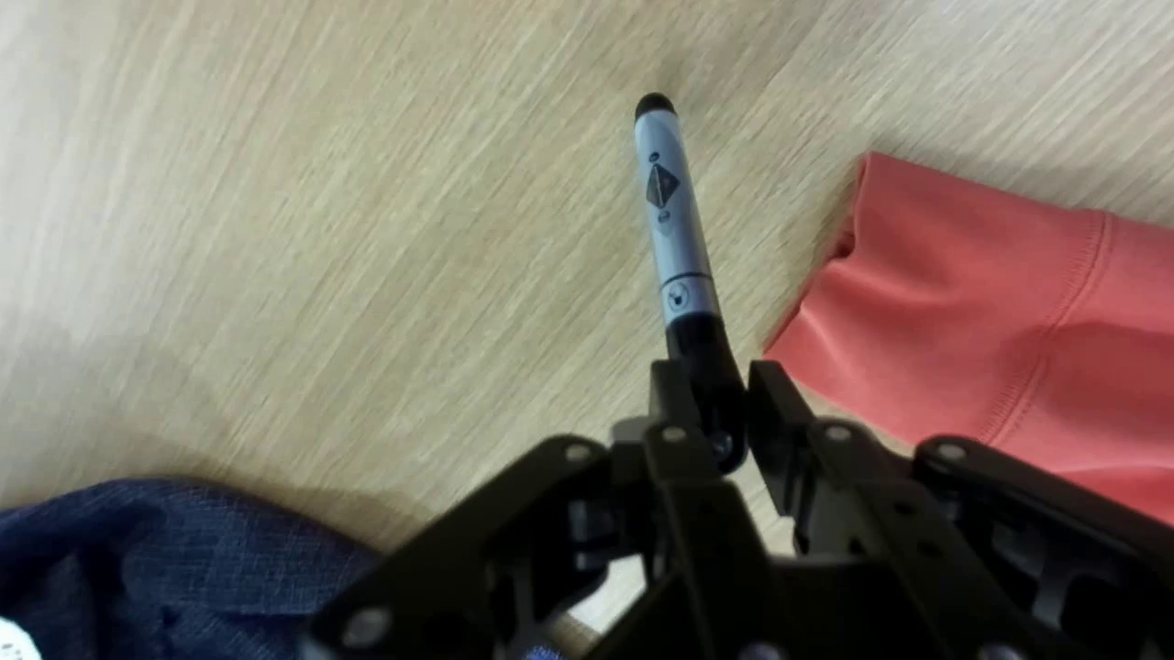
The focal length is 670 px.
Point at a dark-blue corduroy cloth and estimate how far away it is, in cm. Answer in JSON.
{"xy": [160, 569], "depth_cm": 32.5}
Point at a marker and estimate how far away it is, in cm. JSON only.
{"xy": [694, 326], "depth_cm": 18.2}
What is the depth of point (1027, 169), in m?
0.224
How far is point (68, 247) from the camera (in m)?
0.318
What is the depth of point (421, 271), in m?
0.283
